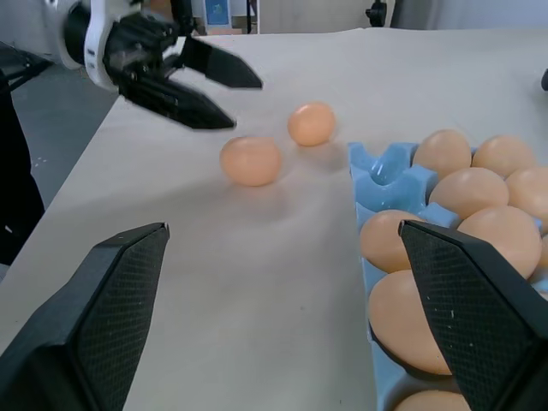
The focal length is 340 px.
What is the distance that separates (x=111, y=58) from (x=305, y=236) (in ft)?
0.612

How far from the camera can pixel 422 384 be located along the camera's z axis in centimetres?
14.1

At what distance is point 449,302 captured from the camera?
0.253ft

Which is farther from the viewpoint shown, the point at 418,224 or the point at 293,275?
the point at 293,275

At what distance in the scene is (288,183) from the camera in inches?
11.31

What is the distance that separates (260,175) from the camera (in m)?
0.264

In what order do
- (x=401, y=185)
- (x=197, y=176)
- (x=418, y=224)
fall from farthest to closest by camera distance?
(x=197, y=176), (x=401, y=185), (x=418, y=224)

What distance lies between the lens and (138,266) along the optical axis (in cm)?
8.0

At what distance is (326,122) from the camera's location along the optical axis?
0.310 m

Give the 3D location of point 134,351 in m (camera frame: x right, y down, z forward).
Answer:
(-0.030, 0.033, 0.075)

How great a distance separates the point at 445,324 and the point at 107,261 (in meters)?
0.078

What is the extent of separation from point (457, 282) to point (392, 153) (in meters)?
0.206

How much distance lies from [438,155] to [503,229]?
8.4cm

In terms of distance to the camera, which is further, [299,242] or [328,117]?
[328,117]

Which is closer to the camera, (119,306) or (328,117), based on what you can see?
(119,306)

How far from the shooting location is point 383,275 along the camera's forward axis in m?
0.174

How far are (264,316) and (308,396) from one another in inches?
1.94

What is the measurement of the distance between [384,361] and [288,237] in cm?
11.7

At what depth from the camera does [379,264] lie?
0.575 ft

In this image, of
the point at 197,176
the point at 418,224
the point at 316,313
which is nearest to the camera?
the point at 418,224

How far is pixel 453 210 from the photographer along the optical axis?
202 mm

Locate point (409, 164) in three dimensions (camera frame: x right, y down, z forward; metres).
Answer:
(0.108, -0.031, 0.258)

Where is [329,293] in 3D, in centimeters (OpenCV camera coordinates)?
(3.7, 5.4, 20.9)
